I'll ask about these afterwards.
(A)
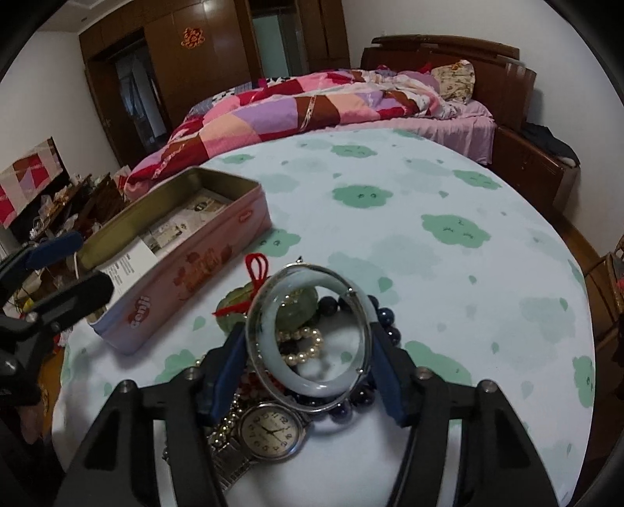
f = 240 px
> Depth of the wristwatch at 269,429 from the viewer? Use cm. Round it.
10
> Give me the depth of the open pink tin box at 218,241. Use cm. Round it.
19
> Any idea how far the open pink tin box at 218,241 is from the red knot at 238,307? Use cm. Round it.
7
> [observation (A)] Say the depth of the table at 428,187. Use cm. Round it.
24
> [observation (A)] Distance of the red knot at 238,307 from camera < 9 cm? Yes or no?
No
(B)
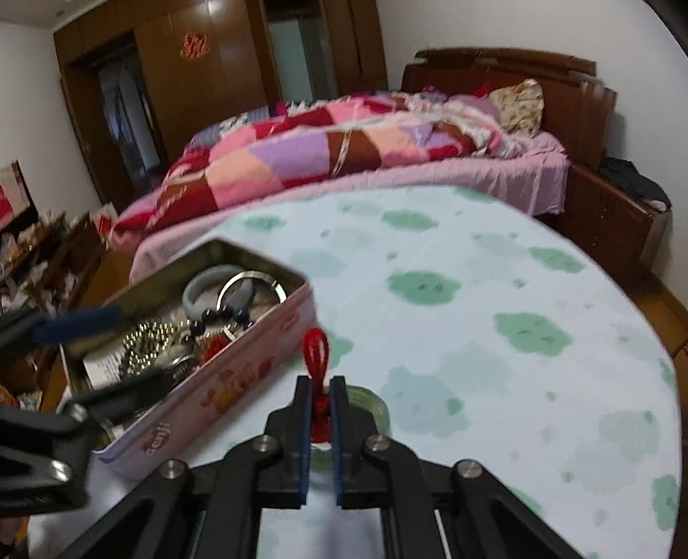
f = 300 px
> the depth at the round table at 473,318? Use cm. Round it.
23
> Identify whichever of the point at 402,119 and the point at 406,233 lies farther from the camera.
point at 402,119
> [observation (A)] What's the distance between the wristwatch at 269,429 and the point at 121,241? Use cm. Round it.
27
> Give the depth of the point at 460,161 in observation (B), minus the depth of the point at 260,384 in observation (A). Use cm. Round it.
91
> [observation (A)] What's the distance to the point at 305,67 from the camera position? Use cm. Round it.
233
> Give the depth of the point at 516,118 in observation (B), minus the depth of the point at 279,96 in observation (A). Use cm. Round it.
29
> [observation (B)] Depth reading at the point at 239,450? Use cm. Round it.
7
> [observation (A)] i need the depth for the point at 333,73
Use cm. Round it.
106
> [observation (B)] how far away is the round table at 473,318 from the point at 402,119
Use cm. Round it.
117
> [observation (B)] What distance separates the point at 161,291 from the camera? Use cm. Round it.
26
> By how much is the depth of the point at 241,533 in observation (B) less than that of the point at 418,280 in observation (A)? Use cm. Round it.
12
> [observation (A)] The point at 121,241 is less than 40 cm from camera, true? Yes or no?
Yes
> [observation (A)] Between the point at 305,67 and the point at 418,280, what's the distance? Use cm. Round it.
341
